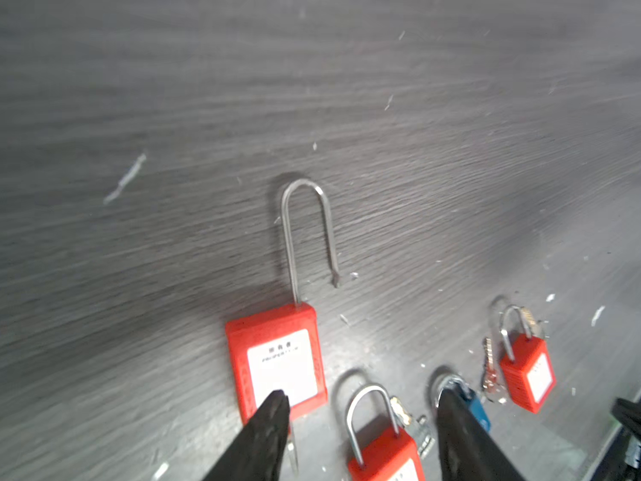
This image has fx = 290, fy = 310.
After a 180-degree roll of the camera about its lens axis, is the red padlock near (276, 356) pictured to the right or left of the lock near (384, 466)?
=> right
If the picture loses rows of pixels from its bottom, does the red padlock outlast the lock?
=> yes
If the photo is rotated 180 degrees, on which side of the red padlock does the lock appear, right or left?
=> left
For a loop over y counting down from height-1 in top-left-origin pixel coordinates, which is reached first, the lock or the red padlock?
=> the lock
